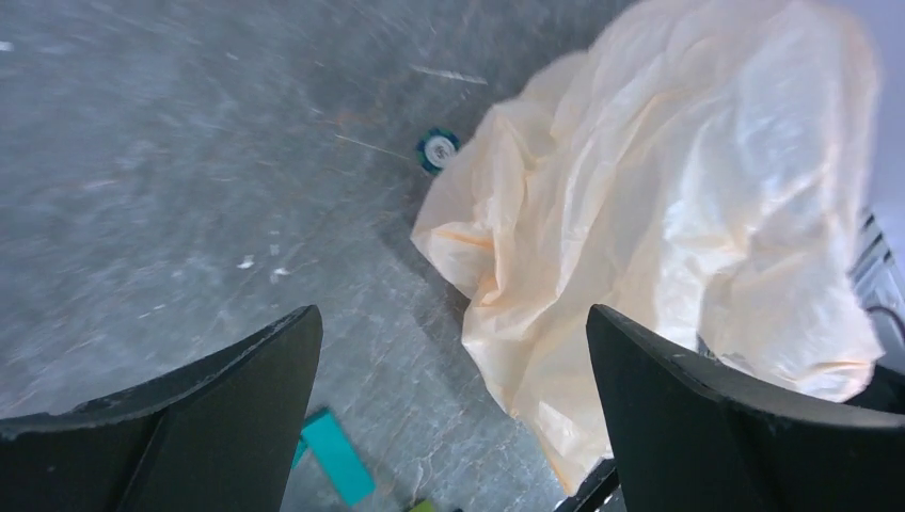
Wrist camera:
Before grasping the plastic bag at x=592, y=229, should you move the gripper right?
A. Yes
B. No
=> A
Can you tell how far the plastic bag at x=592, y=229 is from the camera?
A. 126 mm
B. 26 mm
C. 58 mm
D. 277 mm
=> D
